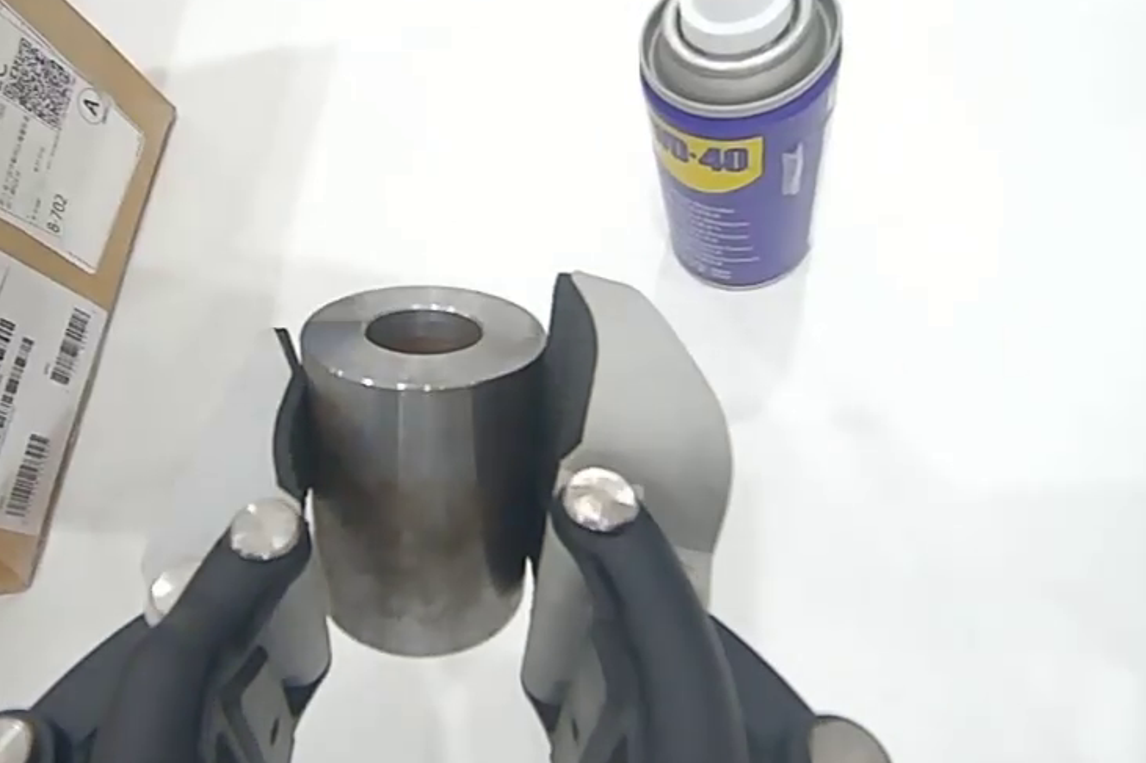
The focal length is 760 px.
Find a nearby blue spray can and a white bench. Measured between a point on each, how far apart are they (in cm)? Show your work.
Nearby blue spray can: pixel (743, 137), depth ≈ 17.3 cm
White bench: pixel (963, 575), depth ≈ 19.1 cm
Difference across the image ≈ 12.6 cm
Depth difference = 19.1 - 17.3 = 1.8 cm
Distance = sqrt(difference across the image^2 + depth difference^2) = sqrt(12.6^2 + 1.8^2) = 12.7 cm
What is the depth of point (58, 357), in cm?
31.2
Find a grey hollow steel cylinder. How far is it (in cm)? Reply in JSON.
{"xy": [417, 481], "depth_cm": 9.7}
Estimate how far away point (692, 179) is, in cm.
19.7
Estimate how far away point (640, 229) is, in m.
0.260
